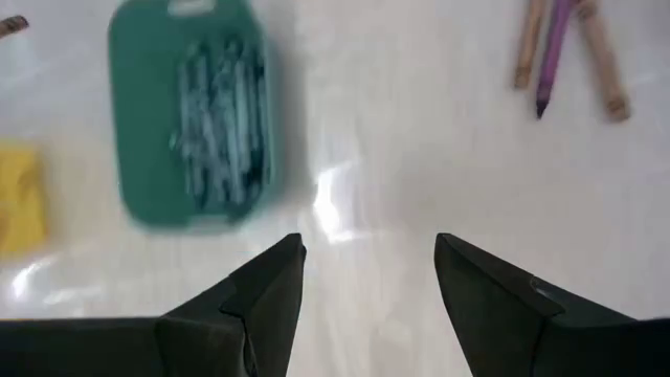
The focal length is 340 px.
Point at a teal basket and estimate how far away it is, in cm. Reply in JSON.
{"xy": [152, 36], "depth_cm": 23.7}
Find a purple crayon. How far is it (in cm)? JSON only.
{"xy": [552, 64], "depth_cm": 21.3}
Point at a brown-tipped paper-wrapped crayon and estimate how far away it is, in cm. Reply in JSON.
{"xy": [615, 97], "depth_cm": 20.6}
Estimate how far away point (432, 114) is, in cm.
23.6
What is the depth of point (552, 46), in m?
0.21
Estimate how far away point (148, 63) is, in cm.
24.3
